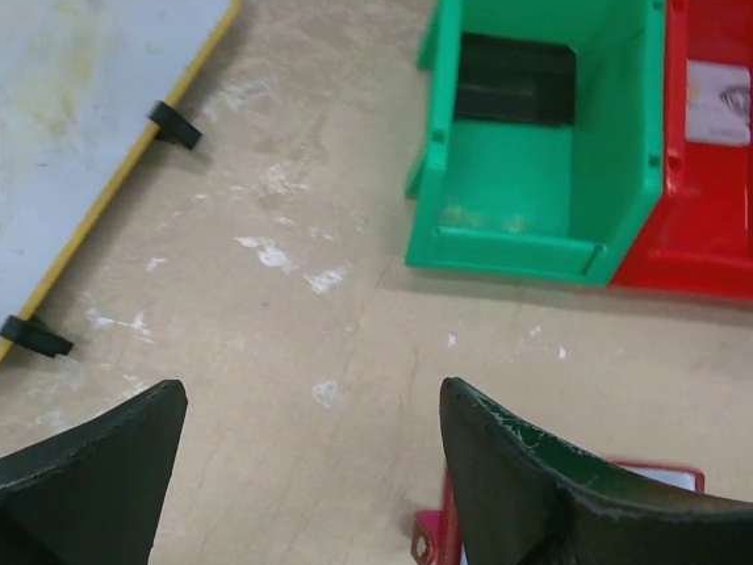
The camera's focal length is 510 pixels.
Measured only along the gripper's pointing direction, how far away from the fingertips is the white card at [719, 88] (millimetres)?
257 mm.
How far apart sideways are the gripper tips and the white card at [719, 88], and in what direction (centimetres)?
Right by 26.9 cm.
